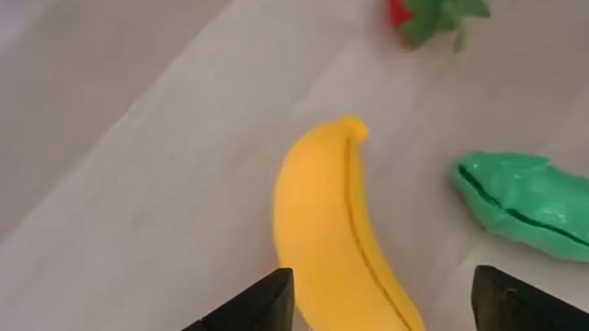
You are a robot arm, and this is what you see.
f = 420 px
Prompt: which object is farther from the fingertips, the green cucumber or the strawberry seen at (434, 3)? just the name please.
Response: strawberry

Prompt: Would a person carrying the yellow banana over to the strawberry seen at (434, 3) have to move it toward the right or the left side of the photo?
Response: right

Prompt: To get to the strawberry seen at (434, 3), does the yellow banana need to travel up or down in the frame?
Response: up

